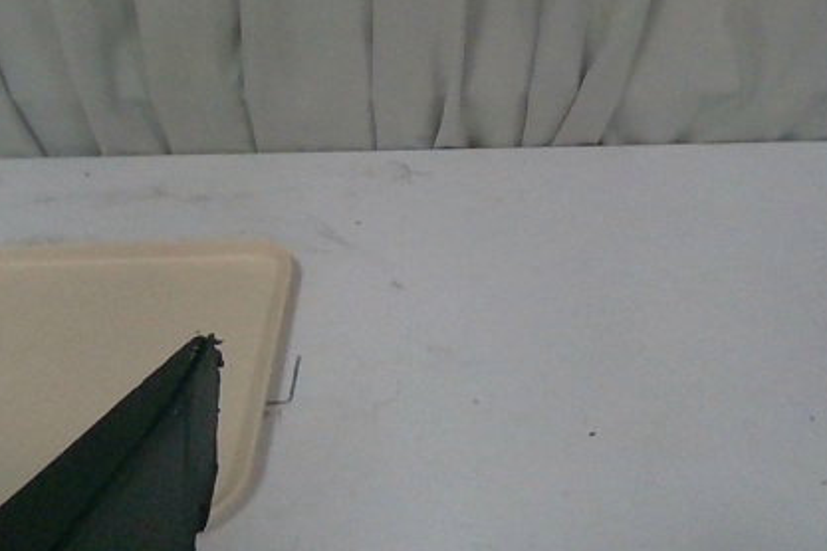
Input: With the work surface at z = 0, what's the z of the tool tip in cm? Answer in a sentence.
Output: The fingertips are 26.8 cm off the work surface.
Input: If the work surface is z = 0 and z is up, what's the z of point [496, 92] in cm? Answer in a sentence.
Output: Measured up from the work surface, point [496, 92] is at 5.7 cm.
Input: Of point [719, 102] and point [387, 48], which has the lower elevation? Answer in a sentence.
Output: Of point [719, 102] and point [387, 48], point [719, 102] is lower.
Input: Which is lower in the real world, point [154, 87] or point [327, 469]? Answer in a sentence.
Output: Of point [154, 87] and point [327, 469], point [327, 469] is lower.
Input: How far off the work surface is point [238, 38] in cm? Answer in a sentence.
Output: Measured up from the work surface, point [238, 38] is at 11.4 cm.
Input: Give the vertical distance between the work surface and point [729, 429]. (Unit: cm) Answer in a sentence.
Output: Relative to the work surface, the height of point [729, 429] is 0.0 cm.
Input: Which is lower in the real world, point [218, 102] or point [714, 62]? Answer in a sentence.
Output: The one that's lower is point [218, 102].
